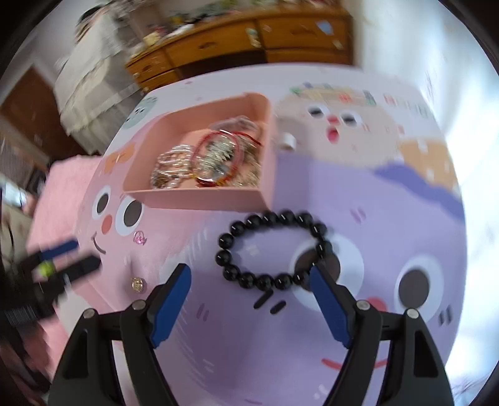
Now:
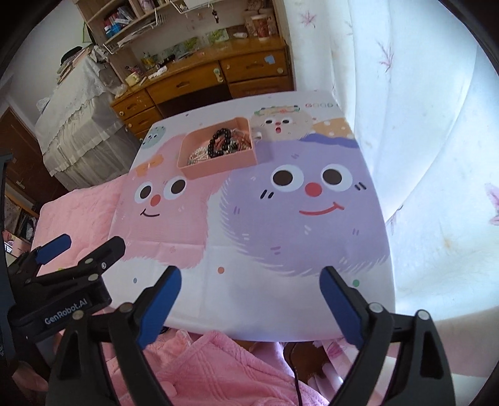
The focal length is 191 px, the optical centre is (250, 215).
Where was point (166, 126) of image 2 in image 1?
[158, 98]
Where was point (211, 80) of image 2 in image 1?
[244, 42]
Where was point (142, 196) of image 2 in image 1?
[98, 208]
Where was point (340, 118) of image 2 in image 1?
[441, 145]
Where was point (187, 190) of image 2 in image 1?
[141, 226]
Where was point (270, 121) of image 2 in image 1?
[318, 111]
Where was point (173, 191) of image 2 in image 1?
[125, 220]
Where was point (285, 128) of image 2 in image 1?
[347, 135]
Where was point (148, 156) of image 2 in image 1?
[123, 142]
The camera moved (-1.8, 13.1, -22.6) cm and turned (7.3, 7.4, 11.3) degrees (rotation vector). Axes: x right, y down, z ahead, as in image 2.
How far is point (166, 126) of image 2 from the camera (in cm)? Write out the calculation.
Match in image 1: (158, 98)
Lens distortion: too large to triangulate
Depth by eye ≈ 58.6 cm
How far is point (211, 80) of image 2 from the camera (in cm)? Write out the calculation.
Match in image 1: (244, 42)
Lens distortion: too large to triangulate
Depth by eye ≈ 84.1 cm
